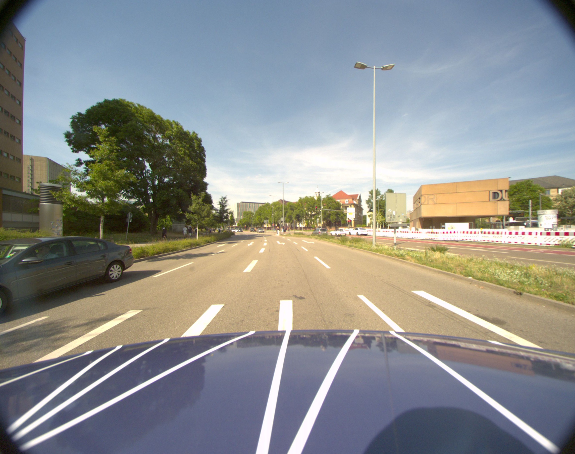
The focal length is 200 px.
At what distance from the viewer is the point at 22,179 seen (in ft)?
126

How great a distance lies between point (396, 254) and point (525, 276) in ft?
14.8

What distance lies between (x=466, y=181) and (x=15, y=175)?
73.9 m

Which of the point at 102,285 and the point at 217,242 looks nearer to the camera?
the point at 102,285

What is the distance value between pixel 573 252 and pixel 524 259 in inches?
193

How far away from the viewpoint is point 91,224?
28004 millimetres

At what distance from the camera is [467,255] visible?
11.3m

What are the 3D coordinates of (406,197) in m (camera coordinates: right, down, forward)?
(6.43, -1.72, 11.04)

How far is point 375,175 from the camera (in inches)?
523

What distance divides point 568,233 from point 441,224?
2034 centimetres

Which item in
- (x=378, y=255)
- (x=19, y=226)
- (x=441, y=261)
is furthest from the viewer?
(x=19, y=226)

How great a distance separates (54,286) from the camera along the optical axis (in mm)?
4551

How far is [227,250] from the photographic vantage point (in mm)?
16268

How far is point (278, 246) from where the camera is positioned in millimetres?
17756

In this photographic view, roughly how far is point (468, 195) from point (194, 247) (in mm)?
34420

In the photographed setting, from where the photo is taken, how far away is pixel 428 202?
29.2m

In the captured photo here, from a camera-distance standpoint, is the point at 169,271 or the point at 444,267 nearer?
the point at 444,267

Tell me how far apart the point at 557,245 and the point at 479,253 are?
5781 mm

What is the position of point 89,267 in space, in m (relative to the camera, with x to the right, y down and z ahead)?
(-5.35, 1.02, 5.43)

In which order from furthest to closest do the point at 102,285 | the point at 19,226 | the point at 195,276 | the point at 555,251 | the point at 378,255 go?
the point at 19,226 > the point at 555,251 > the point at 378,255 > the point at 195,276 > the point at 102,285

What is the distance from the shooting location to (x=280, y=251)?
1415cm

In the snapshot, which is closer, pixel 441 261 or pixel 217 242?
pixel 441 261

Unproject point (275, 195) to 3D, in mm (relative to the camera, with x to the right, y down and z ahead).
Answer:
(-4566, -11354, 68449)
